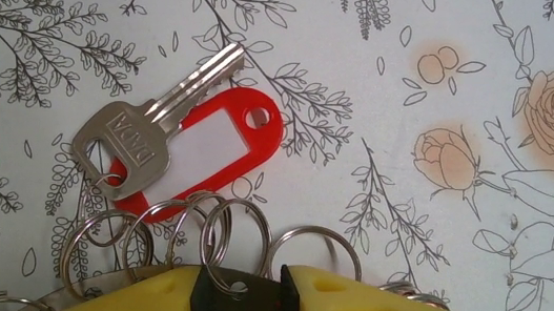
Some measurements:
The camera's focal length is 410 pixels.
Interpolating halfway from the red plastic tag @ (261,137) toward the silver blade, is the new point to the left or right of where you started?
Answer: left
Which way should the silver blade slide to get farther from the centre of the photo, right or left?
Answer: left
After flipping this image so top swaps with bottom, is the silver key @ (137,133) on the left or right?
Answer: left
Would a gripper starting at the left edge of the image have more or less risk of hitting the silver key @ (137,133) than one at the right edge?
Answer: more
